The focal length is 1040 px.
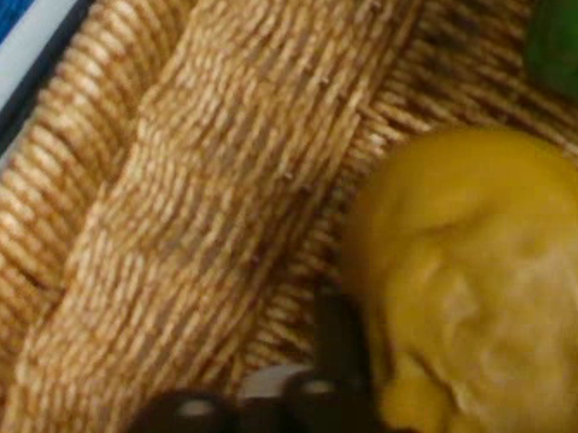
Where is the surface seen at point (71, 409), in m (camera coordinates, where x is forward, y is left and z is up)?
(0.196, 0.040, -0.035)

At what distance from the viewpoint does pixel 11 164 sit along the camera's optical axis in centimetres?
16.4

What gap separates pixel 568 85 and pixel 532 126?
2.3cm

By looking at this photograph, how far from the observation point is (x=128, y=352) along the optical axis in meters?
0.210

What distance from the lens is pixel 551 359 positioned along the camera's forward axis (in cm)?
15.4

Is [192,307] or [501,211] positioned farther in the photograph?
[192,307]

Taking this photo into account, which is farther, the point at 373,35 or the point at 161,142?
the point at 373,35

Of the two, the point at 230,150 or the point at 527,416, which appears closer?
the point at 527,416

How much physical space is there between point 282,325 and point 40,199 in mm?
78

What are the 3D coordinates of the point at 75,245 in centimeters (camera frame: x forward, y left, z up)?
(18.3, 3.7, -0.5)

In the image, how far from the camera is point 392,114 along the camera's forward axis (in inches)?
9.26

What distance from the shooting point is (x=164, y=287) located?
21.4 centimetres

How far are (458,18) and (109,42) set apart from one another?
10.1cm

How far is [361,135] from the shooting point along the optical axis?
0.769 feet

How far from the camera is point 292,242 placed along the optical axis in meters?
0.229

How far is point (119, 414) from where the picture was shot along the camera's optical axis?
209mm

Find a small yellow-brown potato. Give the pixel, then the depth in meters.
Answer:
[499, 306], 0.156 meters
